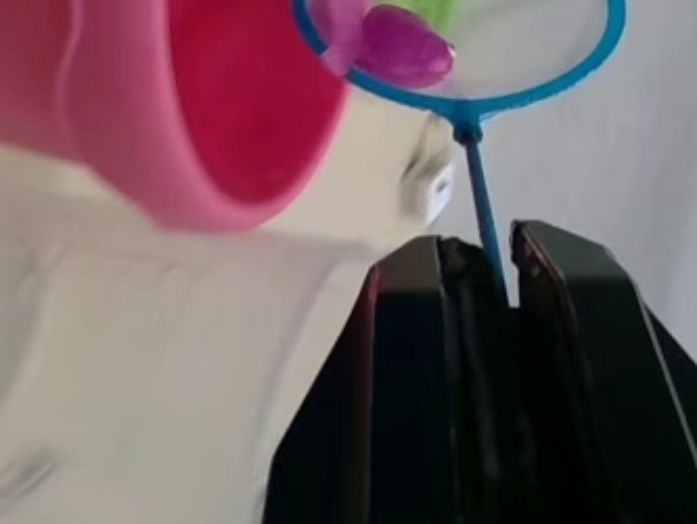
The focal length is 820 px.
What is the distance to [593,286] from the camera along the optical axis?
6.9cm

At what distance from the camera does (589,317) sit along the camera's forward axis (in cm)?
6.6

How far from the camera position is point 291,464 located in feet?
0.21

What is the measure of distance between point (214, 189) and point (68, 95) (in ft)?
0.11

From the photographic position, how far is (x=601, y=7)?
0.576 ft

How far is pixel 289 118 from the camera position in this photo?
18.7cm

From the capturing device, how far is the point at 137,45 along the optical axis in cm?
12.9

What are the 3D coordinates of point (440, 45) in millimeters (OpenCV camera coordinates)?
(19, -43, 161)

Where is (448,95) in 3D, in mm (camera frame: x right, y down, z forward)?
(20, -32, 157)

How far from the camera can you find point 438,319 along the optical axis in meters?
0.07

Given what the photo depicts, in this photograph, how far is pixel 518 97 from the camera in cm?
16.1

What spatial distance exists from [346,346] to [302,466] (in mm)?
11

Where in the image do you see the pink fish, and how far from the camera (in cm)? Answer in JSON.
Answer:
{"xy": [409, 47], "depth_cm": 15.8}
